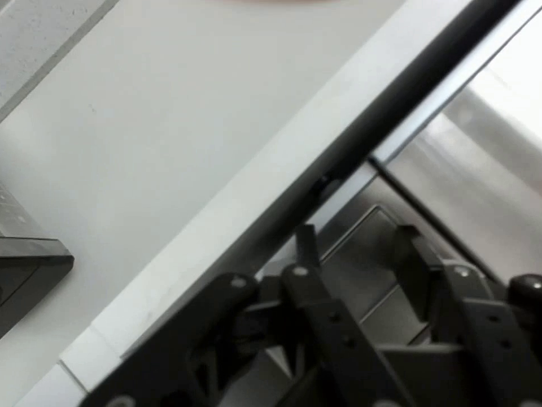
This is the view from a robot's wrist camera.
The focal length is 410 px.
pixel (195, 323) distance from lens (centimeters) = 10.1
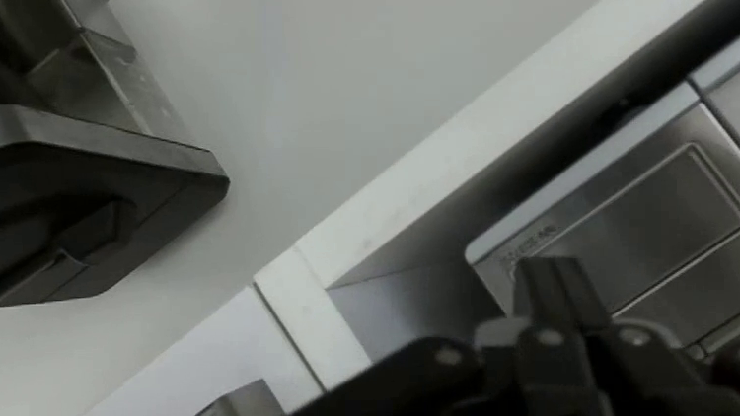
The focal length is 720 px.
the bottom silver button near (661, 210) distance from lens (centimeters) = 21.7
